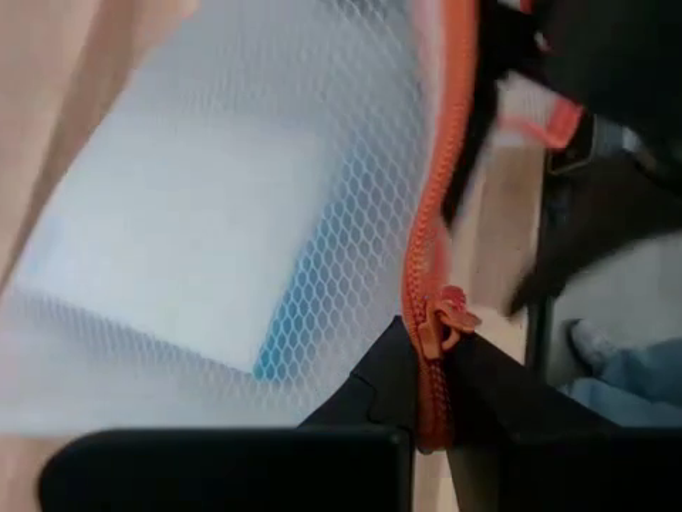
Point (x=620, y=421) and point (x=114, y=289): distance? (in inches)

42.3 inches

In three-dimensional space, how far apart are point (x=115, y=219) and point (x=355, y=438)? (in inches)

10.0 inches

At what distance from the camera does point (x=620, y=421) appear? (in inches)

37.5 inches

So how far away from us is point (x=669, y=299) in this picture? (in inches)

53.8 inches

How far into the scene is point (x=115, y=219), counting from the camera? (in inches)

10.1 inches

